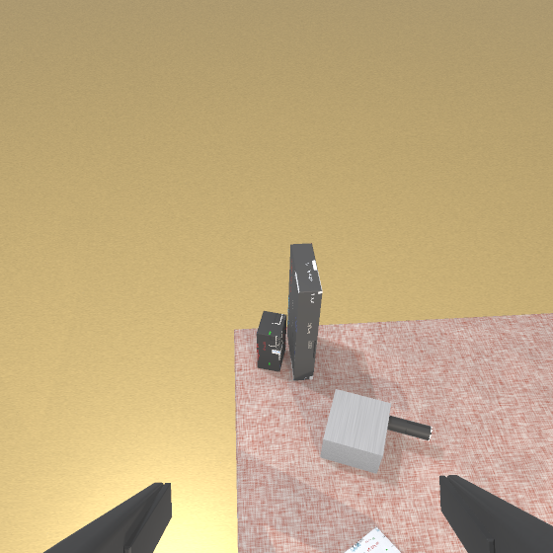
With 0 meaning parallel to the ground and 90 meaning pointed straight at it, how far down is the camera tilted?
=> approx. 45 degrees
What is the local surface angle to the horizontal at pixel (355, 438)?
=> approx. 0 degrees
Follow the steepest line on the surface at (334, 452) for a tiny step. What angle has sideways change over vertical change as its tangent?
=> approx. 0 degrees
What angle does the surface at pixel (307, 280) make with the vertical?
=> approx. 90 degrees
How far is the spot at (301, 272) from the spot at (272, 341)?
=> approx. 115 mm
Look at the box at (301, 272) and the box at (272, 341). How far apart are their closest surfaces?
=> approx. 5 mm
